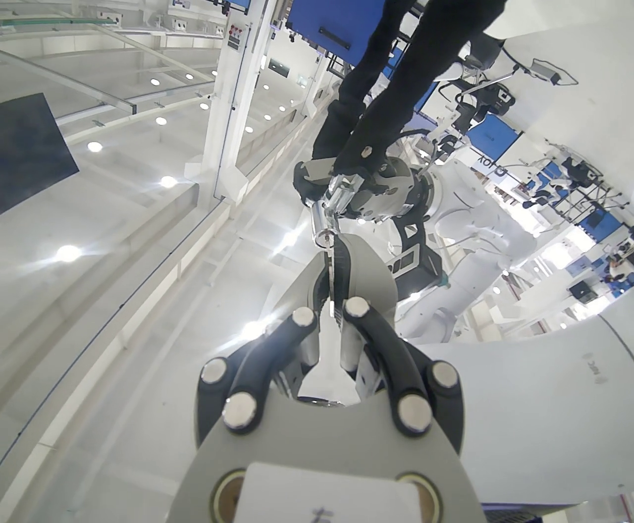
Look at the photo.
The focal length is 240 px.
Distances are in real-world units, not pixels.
Q: Checking: how far is pixel 420,318 from pixel 86,374?
A: About 4.65 metres.
Q: Checking: how far is pixel 91,100 from pixel 184,224?
A: About 3.03 metres.
Q: Checking: how far is pixel 174,421 from pixel 286,85?
A: About 8.70 metres.
Q: Estimate the distance from the camera to pixel 121,454.
A: About 3.17 metres.
Q: what depth is pixel 184,224 at
A: About 5.14 metres.
Q: Depth of pixel 86,374 from the viewer?
A: About 3.07 metres.
Q: Pick the nearer of pixel 420,318 and pixel 286,85.
A: Pixel 420,318.
Q: By how much does the camera's distance to pixel 91,100 exceed its distance to pixel 174,421?
A: About 0.63 metres.
